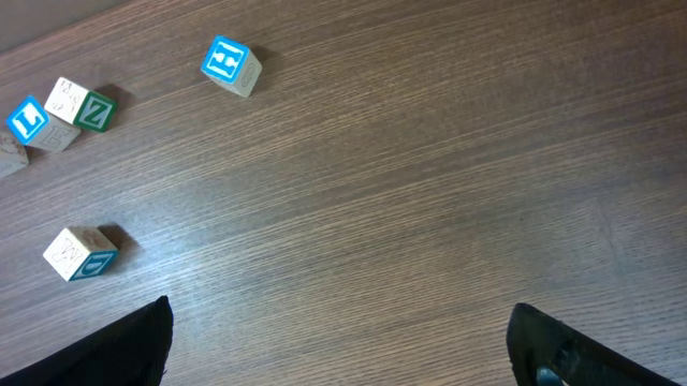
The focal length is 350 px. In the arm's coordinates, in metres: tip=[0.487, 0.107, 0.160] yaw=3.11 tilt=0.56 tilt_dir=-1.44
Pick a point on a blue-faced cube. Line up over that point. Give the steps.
Blue-faced cube: at (229, 64)
Spot straight below the gripper: (364, 265)
Offset right in the picture ≈ -0.099 m
Offset up in the picture ≈ 0.149 m
Picture right, in the arm's axes = (cos(yaw), sin(yaw)) = (cos(3.11), sin(3.11)) = (-1.000, 0.032)
Picture up, in the arm's axes = (-sin(yaw), cos(yaw)) = (-0.032, -1.000)
Move = offset right × picture right + offset up × picture up = -0.099 × (-1.000, 0.032) + 0.149 × (-0.032, -1.000) = (0.094, -0.152) m
Target = tip + move = (0.487, 0.107) + (0.094, -0.152) = (0.581, -0.045) m
Length of the move = √(0.094² + (-0.152)²) = 0.179 m
Lined up already (within 0.02 m)? 0.179 ≥ 0.02, so no
